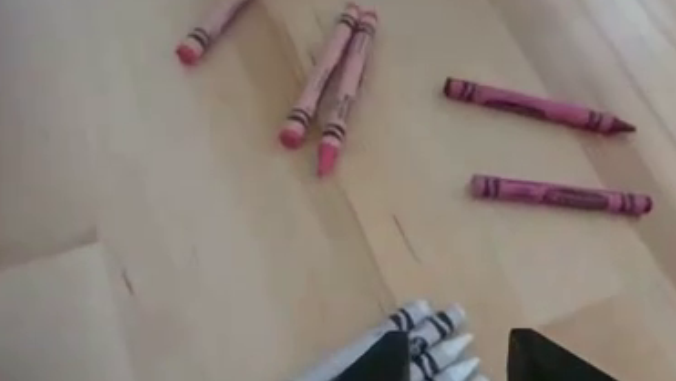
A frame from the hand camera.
The camera is separated from the spot at [88, 345] by 202 mm.
The camera depth at the spot at [503, 210] is 242 mm.
From where the picture was taken, the spot at [155, 112] is about 255 mm away.
The camera sees the spot at [152, 294] at a depth of 213 mm.
From the lens, the spot at [341, 154] is about 251 mm away.
In camera coordinates, the spot at [334, 216] has a depth of 235 mm.
Looking through the camera, the spot at [6, 148] is about 241 mm away.
